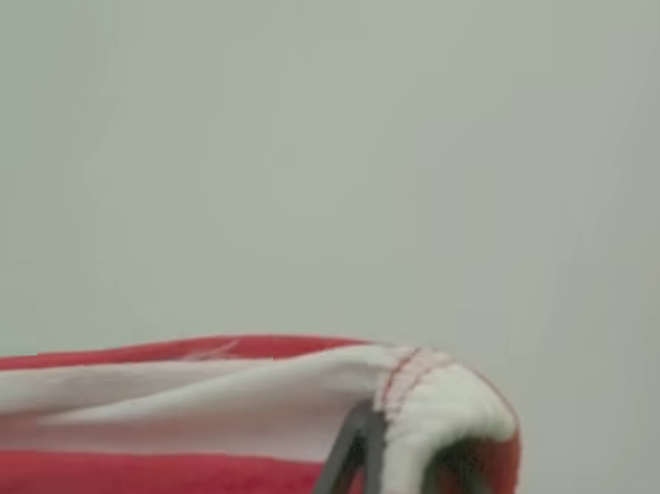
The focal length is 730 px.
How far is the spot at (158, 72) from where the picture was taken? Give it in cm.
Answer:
57.8 cm
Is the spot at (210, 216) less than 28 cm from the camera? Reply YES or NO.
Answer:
NO
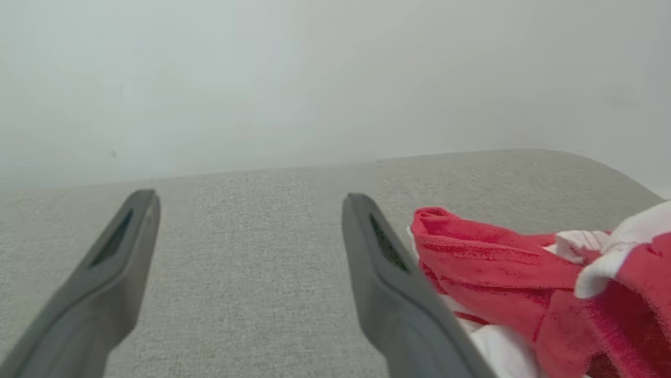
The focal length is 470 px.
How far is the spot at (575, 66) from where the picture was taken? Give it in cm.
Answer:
70.1 cm
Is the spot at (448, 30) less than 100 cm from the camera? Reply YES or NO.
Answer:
YES
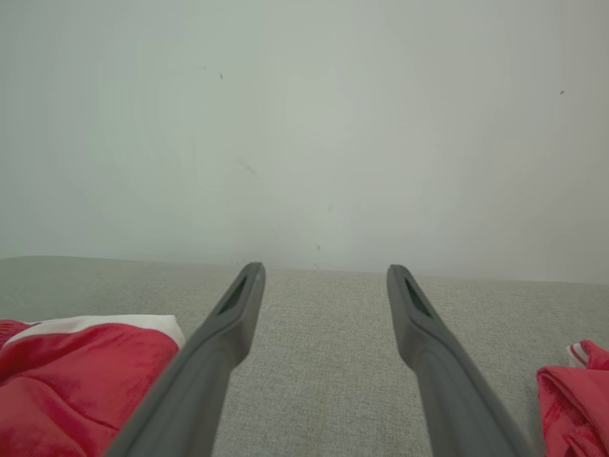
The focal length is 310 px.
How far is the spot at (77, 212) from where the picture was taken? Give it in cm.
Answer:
76.5 cm
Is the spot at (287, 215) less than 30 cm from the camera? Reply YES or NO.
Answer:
NO
